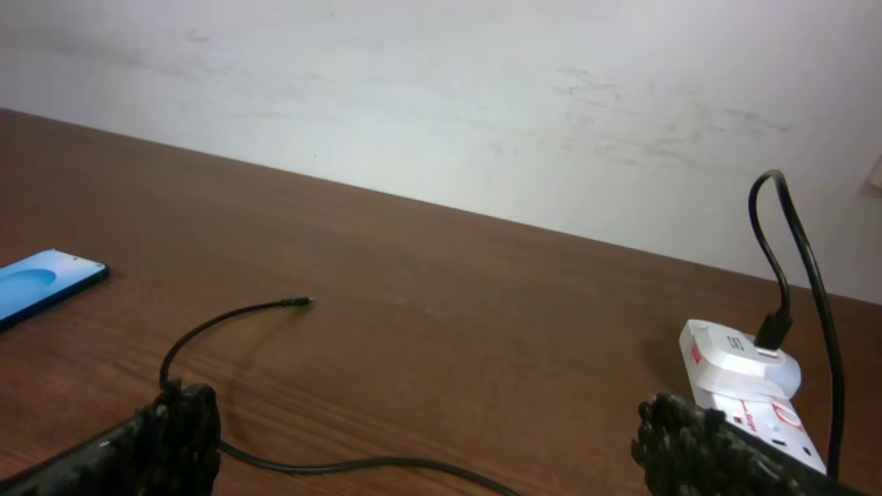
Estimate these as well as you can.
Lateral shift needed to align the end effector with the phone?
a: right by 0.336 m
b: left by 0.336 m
b
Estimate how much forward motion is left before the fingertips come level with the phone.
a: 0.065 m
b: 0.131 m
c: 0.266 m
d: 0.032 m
c
